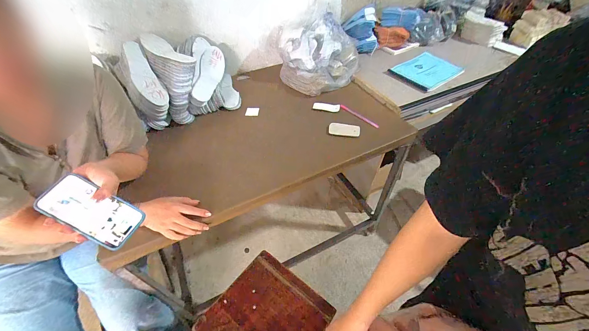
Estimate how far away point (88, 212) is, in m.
0.461
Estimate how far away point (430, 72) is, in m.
1.155
